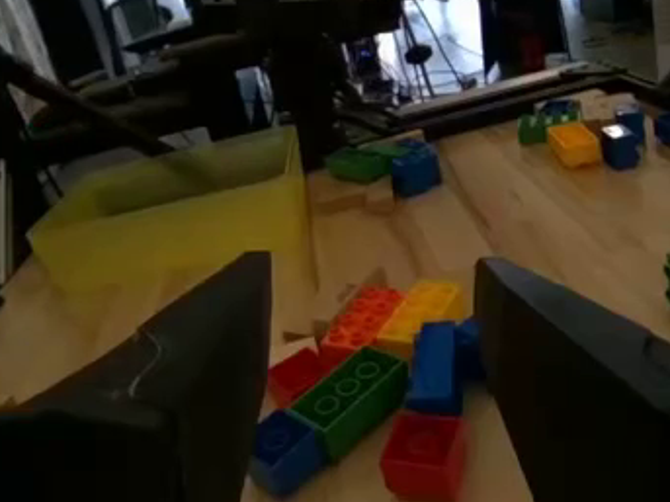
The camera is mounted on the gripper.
What direction, left or right, puts the gripper in line with the yellow block near [434, 299]?
Answer: Right
How far would the fingers have to move in a straight line to touch the green brick near [350, 401]?
Answer: Around 9.6 inches
Teleop question: on the wrist feed, do I drive up or down to aim at the yellow block near [434, 299]?
Answer: Down
